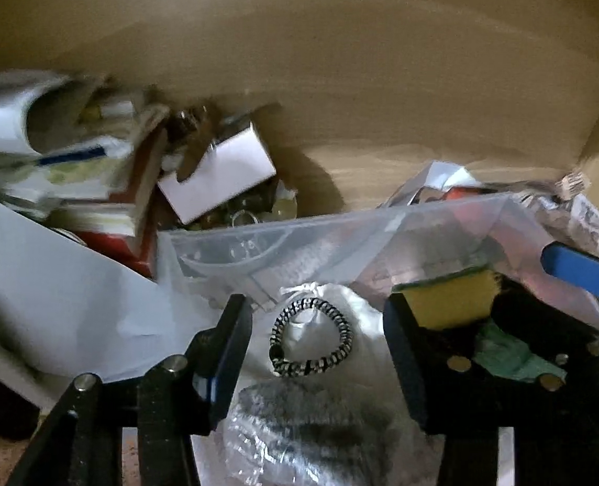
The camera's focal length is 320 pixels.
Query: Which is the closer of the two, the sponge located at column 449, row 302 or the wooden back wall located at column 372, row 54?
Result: sponge
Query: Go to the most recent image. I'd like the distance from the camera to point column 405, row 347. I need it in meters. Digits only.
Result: 0.092
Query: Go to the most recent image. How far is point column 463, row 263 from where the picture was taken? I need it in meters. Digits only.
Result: 0.262
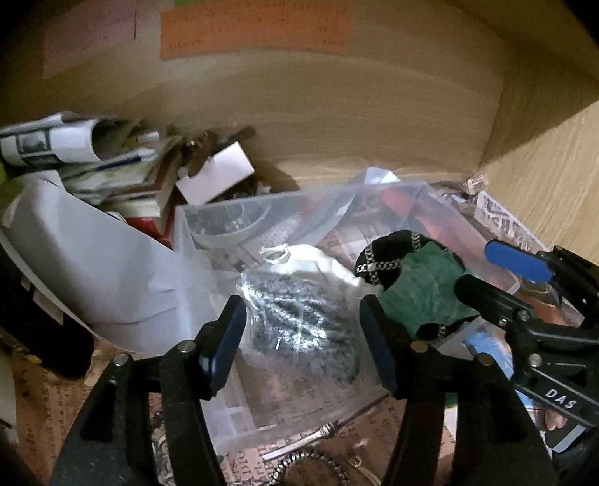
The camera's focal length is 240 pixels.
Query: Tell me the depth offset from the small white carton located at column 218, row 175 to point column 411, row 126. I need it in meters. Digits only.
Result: 0.081
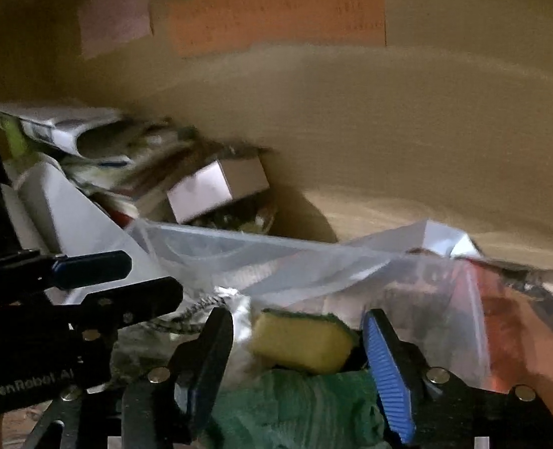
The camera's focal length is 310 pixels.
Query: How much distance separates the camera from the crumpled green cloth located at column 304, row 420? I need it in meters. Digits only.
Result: 0.107
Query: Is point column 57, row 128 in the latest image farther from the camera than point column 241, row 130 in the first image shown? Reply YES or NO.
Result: YES
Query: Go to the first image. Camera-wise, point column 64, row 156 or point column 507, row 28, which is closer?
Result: point column 64, row 156
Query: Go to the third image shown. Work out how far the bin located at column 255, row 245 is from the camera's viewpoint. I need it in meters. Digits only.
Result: 0.209
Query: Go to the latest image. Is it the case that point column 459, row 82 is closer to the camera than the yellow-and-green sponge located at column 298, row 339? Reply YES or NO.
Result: NO
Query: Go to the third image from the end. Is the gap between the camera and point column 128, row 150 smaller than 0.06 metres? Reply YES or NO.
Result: NO
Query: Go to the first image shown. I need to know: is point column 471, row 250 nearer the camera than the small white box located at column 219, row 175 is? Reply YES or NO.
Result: NO
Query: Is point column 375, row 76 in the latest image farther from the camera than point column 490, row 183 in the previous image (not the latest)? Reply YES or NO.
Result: NO
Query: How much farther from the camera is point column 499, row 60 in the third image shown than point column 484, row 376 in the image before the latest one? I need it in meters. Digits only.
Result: 0.107
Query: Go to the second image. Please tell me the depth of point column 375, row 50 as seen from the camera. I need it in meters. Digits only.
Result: 0.203
